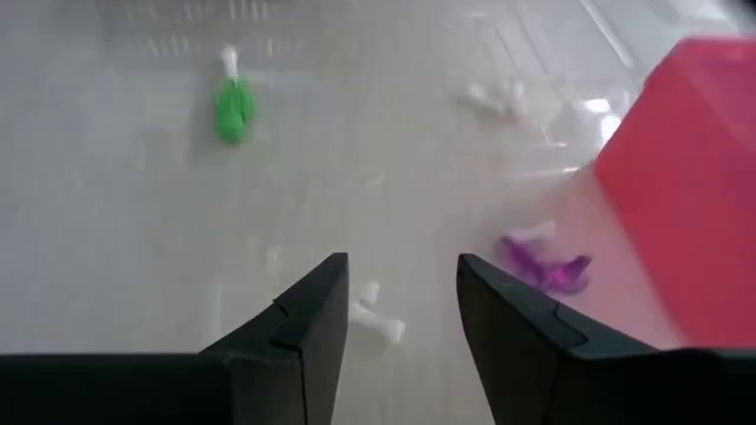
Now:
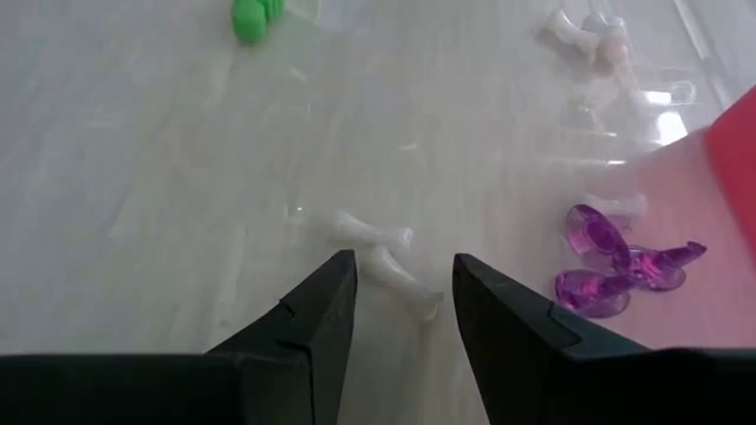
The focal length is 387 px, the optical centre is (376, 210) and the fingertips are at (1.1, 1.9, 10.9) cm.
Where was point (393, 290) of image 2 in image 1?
[365, 326]
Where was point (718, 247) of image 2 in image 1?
[612, 254]
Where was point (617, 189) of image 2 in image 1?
[531, 219]
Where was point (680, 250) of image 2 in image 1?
[577, 262]
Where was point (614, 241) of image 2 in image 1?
[532, 261]
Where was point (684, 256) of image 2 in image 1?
[582, 266]
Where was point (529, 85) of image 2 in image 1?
[454, 141]
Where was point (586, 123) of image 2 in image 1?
[503, 166]
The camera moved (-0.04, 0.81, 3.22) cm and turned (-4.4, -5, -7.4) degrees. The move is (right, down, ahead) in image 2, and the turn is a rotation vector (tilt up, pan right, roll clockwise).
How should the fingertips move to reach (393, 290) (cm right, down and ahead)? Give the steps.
Match in image 1: (365, 326)
Lens distortion: small
Corrected for the turn = (365, 326) rotated by (4.4, 5, 7.4) degrees = (386, 294)
Disparity in x = 386 - 393 = -7 px, too small to triangulate
Depth by eye ≈ 11.0 cm
Right of the camera = (x - centre x) * depth / focal length = (393 - 376) * 11.0 / 387 = 0.5 cm
Down from the camera = (y - centre y) * depth / focal length = (290 - 210) * 11.0 / 387 = 2.3 cm
From the fingertips = (right, down, depth) - fingertips = (0.5, 2.3, 11.0) - (1.1, 1.9, 10.9) = (-0.6, 0.4, 0.1) cm
Would the fingertips close on that exact spot? yes
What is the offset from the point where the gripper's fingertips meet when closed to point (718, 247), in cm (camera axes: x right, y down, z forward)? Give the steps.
Match in image 1: (612, 254)
Lens distortion: small
Corrected for the turn = (612, 254) rotated by (4.4, 5, 7.4) degrees = (652, 260)
Disparity in x = 652 - 718 = -66 px
Pixels from centre = 652 - 376 = 276 px
Depth = (focal length * move right - pixels from centre * move ahead) / disparity = (387 * (-0.04) - 276 * 3.22) / (-66) = (-15.48 - 888.72) / (-66) = -904.2 / (-66) = 13.7 cm
Right of the camera ≈ 12.3 cm
Down from the camera ≈ 1.3 cm
From the fingertips = (right, down, depth) - fingertips = (12.3, 1.3, 13.7) - (1.1, 1.9, 10.9) = (11.2, -0.6, 2.8) cm
Would the fingertips close on that exact spot? no
